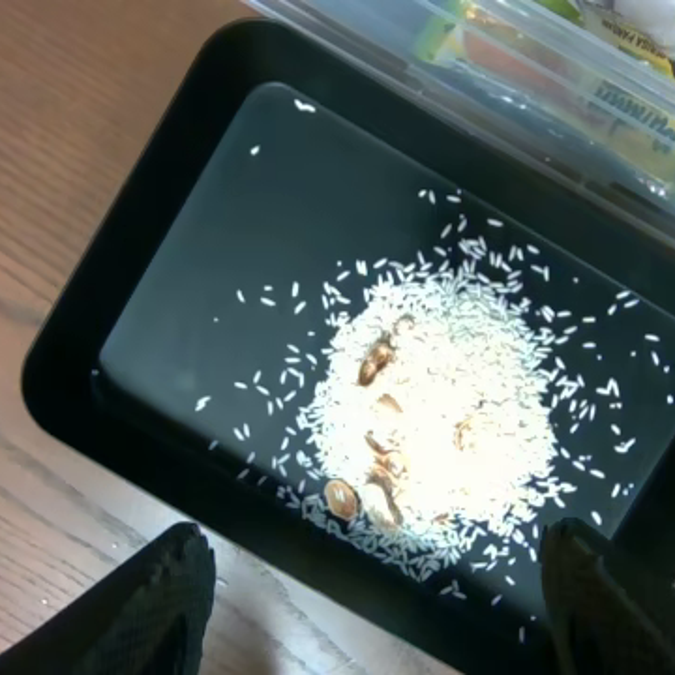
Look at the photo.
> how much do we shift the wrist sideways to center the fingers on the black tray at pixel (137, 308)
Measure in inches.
left by 4.2 in
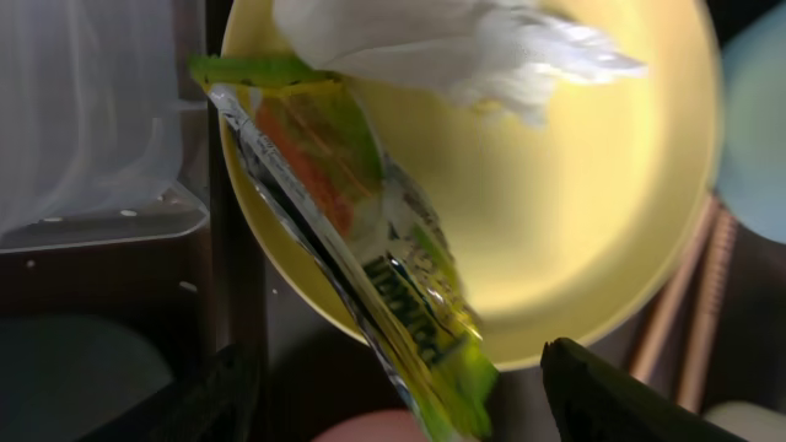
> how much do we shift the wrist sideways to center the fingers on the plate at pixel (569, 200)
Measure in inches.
right by 2.9 in
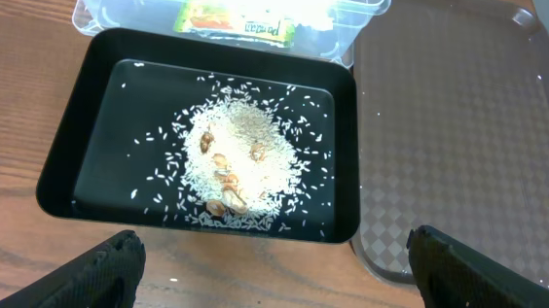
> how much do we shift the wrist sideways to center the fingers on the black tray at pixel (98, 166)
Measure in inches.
left by 6.5 in
